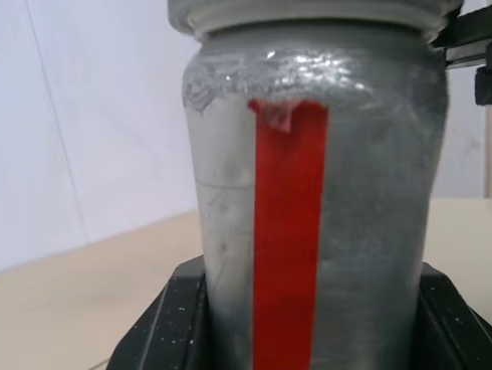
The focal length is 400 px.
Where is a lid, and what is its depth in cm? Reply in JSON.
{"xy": [198, 17], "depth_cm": 6.1}
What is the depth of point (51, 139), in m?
0.60
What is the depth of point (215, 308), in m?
0.07
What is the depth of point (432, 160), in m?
0.06
